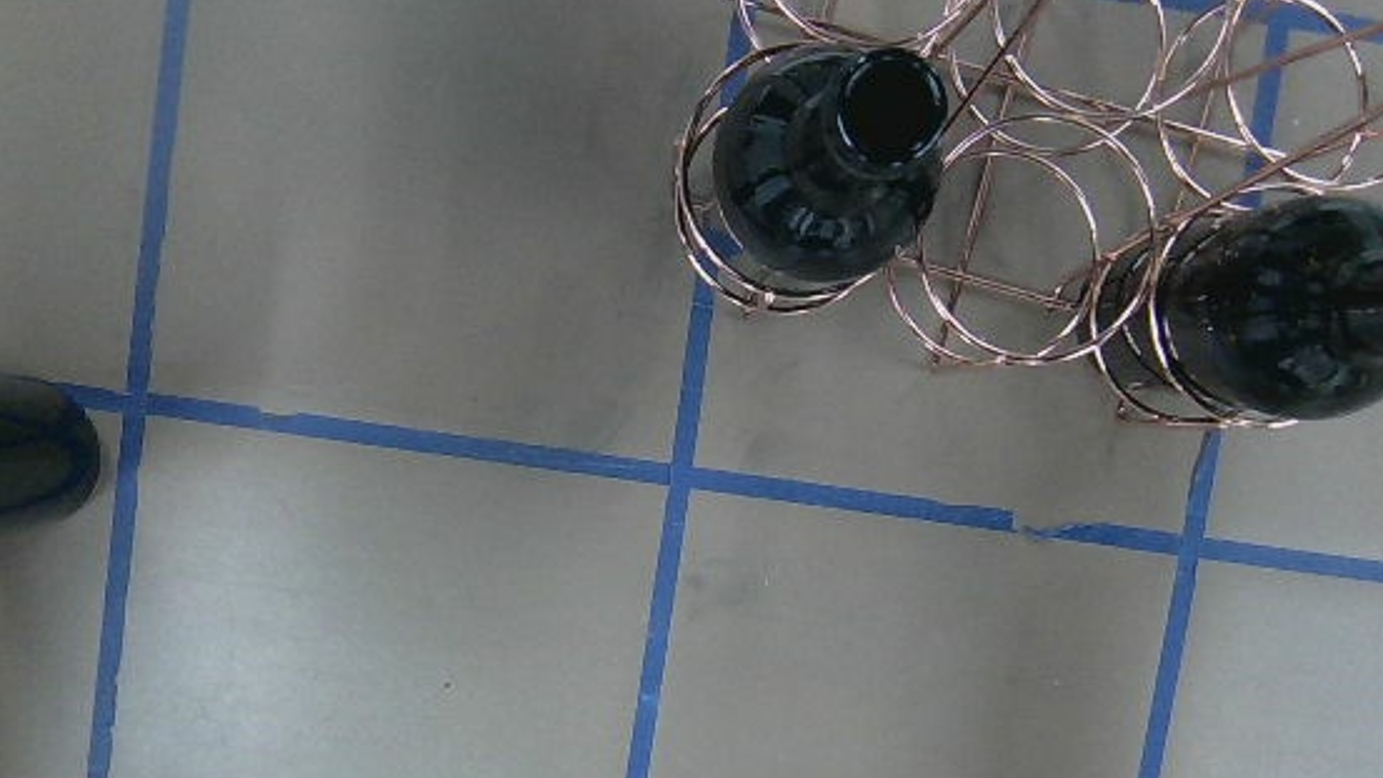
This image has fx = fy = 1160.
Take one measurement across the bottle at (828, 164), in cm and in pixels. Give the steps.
Real size ≈ 6.9 cm
Endpoints: (824, 284), (833, 49)
Apparent size = √((833 − 824)² + (284 − 49)²) = 235 px
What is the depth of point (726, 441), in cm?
52.2
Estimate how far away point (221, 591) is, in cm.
52.2
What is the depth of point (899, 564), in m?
0.530
